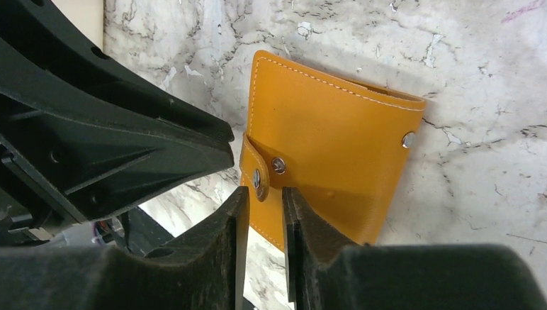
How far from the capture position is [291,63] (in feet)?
0.447

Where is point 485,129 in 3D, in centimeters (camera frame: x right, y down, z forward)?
(7.7, -0.9, 10.8)

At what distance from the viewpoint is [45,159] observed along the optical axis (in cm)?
13.5

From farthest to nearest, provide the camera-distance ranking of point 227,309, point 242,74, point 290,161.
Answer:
point 242,74
point 290,161
point 227,309

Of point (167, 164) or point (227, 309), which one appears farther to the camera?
point (167, 164)

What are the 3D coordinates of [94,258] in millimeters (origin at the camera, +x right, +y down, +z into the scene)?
(-19, 11, 33)

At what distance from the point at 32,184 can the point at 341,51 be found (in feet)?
0.489

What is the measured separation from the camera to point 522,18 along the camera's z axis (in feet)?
0.305

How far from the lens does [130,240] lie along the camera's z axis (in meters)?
0.404

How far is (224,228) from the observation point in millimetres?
92

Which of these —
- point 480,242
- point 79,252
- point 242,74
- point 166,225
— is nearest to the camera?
point 79,252

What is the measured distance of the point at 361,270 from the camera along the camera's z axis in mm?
32

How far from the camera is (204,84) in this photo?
206mm

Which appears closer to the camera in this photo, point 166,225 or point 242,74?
point 242,74

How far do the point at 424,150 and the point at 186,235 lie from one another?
9.8 cm

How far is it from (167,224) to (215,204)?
10.1cm

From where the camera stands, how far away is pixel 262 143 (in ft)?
0.522

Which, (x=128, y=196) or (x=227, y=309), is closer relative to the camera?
(x=227, y=309)

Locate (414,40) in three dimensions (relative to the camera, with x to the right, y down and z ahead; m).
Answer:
(0.054, -0.043, 0.115)

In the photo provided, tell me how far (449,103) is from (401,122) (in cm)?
1.9

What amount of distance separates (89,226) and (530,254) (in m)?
0.569

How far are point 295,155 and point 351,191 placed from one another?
0.032m

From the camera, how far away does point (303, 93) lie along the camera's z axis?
0.136 meters
